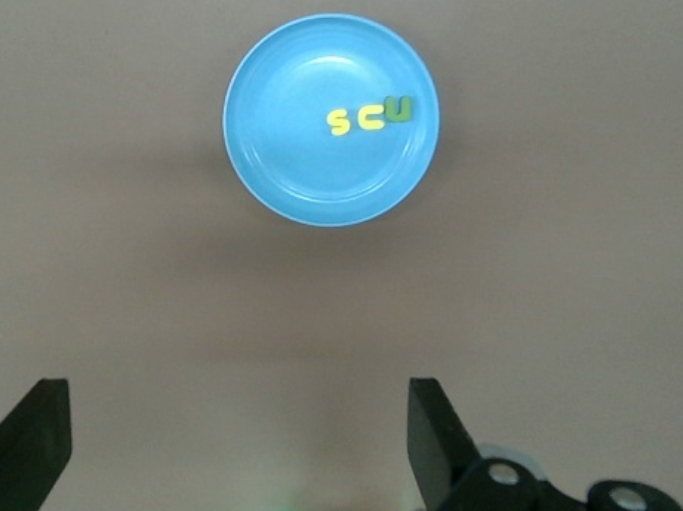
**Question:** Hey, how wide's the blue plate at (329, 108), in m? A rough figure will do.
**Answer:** Around 0.20 m

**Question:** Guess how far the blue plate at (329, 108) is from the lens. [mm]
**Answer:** Around 544 mm

